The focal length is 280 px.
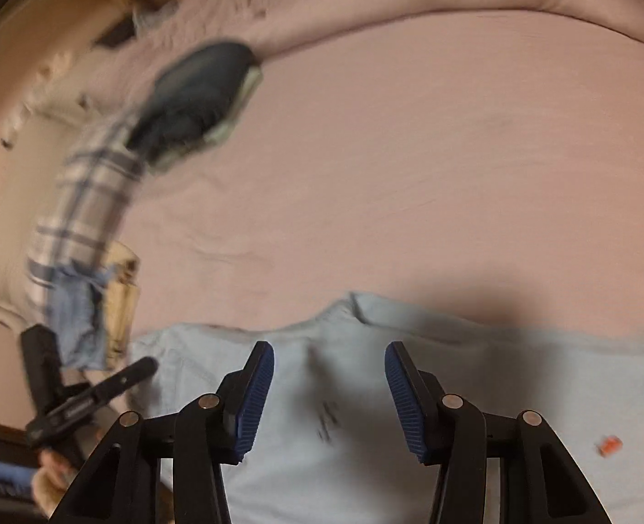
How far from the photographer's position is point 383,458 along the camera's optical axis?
0.125 metres

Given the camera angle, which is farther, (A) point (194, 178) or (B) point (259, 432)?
(A) point (194, 178)

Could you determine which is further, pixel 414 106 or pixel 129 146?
pixel 129 146

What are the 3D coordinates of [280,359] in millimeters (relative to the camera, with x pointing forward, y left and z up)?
(180, 28, -65)

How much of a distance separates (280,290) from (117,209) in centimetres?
57.6

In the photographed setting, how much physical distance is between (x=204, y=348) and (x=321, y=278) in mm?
119

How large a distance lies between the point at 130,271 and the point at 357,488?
1.370 ft

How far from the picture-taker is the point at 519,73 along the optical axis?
17.1 centimetres

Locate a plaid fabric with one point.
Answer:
[82,205]

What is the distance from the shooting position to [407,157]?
0.642 ft

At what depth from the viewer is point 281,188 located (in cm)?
25.0

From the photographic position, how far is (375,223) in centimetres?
18.7

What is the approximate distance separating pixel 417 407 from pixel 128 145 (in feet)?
1.976

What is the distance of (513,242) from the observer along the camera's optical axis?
13.7cm

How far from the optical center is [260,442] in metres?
0.163

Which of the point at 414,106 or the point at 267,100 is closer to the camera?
the point at 414,106

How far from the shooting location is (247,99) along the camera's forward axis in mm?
388

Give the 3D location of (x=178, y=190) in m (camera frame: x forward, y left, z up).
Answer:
(0.371, 0.211, 0.108)
